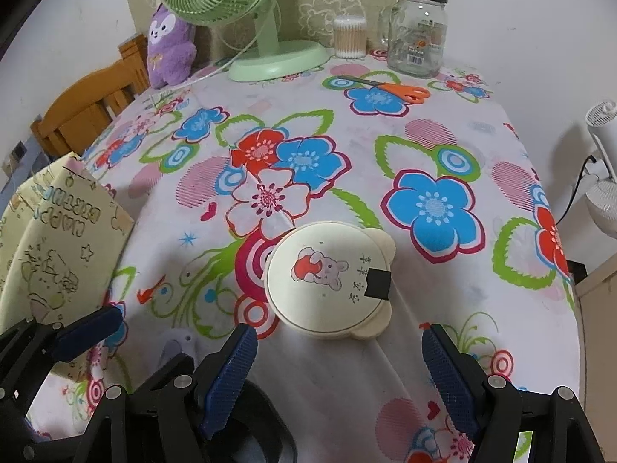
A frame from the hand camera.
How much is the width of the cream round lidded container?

Roughly 7.3 cm.

